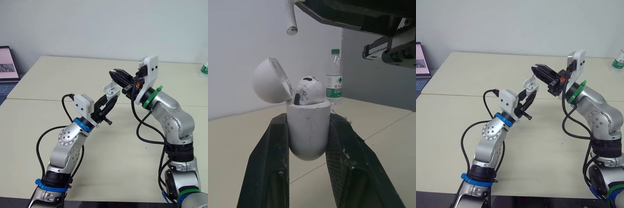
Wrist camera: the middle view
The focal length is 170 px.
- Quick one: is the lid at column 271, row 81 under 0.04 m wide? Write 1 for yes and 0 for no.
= 1
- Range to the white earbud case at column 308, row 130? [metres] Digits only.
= 0.075
